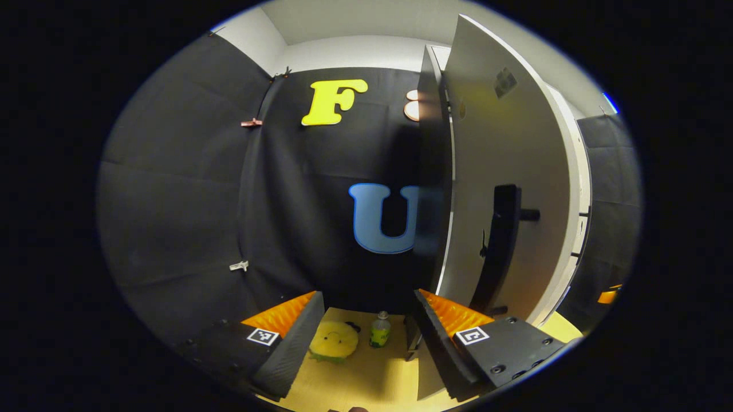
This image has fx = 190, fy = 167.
Give the depth of point (240, 270) relative to the camera.
About 23.8 in.
Depth comparison between point (469, 330) and point (370, 292): which is farther?
Point (370, 292).
Estimate the real-world distance between point (469, 330) and point (333, 215).
About 25.7 in.
If you stretched a string from point (370, 292) straight to point (388, 86), how long would it be?
About 41.0 in.
Find the depth of point (255, 162).
About 26.5 in.
Point (333, 215) is less than 13 in from camera, true?
No.
Camera distance of point (388, 86)?
About 26.2 in.
